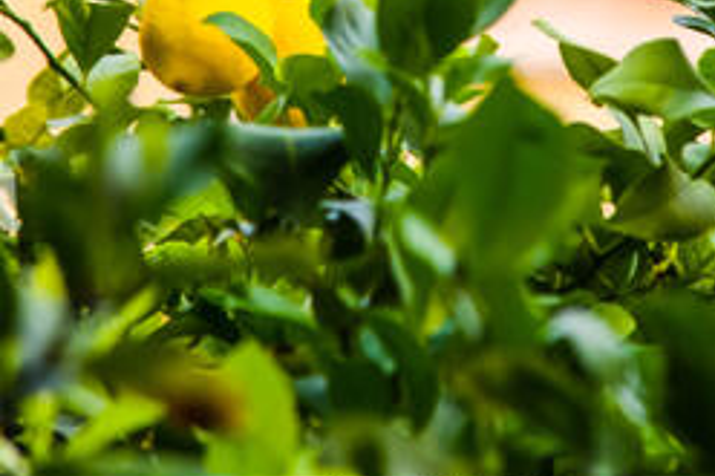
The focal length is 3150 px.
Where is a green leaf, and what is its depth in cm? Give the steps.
Position in the image: (508, 180)
Edge pixels: (505, 272), (514, 87)
Apparent size = √((514 − 505)² + (272 − 87)²) = 185 px
Physical size ≈ 7.0 cm
Depth = focal length × physical size ÷ apparent size = 3150 × 7.0 ÷ 185 = 119.2 cm
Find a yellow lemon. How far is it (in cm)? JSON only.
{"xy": [197, 38], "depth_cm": 165.4}
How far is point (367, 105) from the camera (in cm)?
137.4
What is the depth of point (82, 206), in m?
1.190
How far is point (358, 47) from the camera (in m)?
1.357
